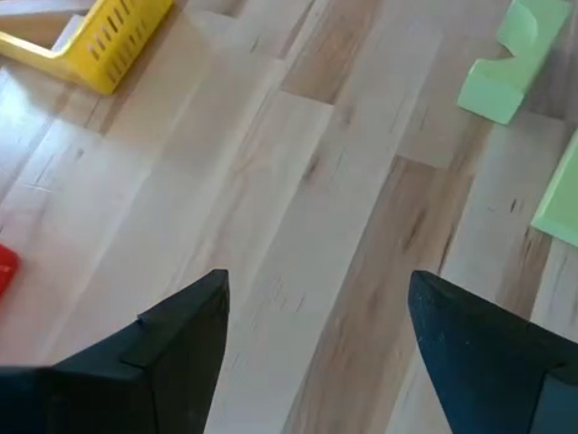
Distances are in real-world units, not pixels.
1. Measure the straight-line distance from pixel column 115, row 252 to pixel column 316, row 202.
123 millimetres.
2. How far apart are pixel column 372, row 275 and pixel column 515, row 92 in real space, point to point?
117 millimetres.
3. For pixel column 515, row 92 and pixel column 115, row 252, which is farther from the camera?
Pixel column 115, row 252.
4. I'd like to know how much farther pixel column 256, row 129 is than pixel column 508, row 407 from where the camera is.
178 millimetres.
